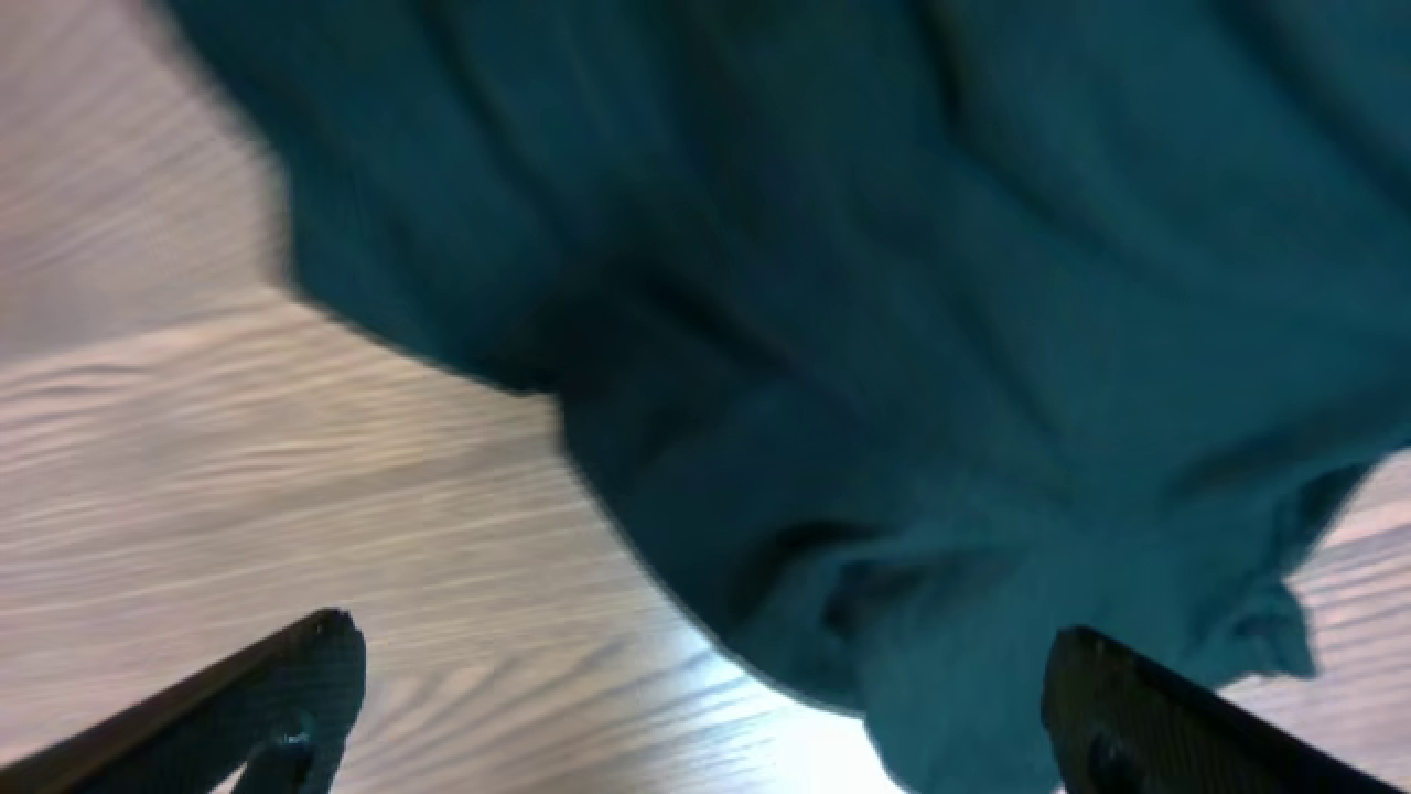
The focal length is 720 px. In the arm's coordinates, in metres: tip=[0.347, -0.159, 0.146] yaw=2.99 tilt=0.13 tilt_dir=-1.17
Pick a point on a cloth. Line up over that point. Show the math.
Cloth: at (933, 267)
Going straight down, the gripper lands at: (736, 350)
Offset right in the image ≈ 0.059 m
Offset up in the image ≈ 0.028 m
Image right, in the arm's axes = (cos(yaw), sin(yaw)) = (cos(2.99), sin(2.99)) = (-0.989, 0.151)
Image up, in the arm's axes = (-sin(yaw), cos(yaw)) = (-0.151, -0.989)
Move = offset right × image right + offset up × image up = 0.059 × (-0.989, 0.151) + 0.028 × (-0.151, -0.989) = (-0.063, -0.019) m
New position = tip + move = (0.347, -0.159) + (-0.063, -0.019) = (0.284, -0.178) m
Length of the move = √((-0.063)² + (-0.019)²) = 0.066 m
Already lined up (within 0.02 m)? 0.066 ≥ 0.02, so no
